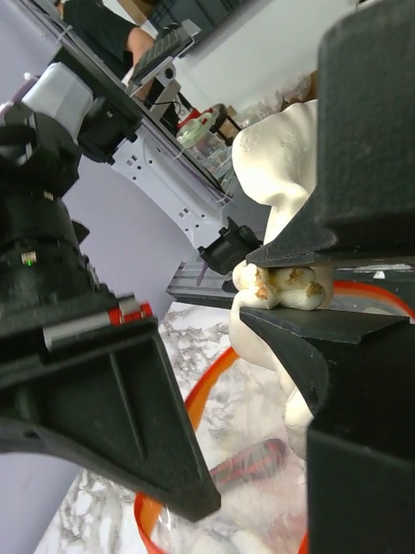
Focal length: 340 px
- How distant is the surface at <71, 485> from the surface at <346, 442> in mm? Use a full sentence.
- As the crow flies, the surface at <346, 442> to the surface at <71, 485> is 827 mm.
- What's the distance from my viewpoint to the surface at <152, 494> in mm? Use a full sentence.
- Seen from the camera, the surface at <152, 494> lies at a depth of 136 mm.
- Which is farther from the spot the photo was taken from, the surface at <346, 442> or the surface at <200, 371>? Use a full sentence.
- Given the surface at <346, 442> and the surface at <200, 371>, the farther one from the lens is the surface at <200, 371>.
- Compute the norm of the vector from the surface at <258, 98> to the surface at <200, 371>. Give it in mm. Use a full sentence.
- Between the surface at <258, 98> and the surface at <200, 371>, the distance is 2668 mm.
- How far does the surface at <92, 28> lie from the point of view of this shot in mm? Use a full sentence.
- The surface at <92, 28> has a depth from the camera of 1205 mm.
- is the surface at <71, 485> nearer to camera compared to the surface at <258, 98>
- Yes
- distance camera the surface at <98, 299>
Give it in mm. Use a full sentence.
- In camera coordinates, the surface at <98, 299> has a depth of 156 mm.
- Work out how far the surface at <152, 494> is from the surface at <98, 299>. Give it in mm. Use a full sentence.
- The Euclidean distance from the surface at <152, 494> to the surface at <98, 299> measures 85 mm.
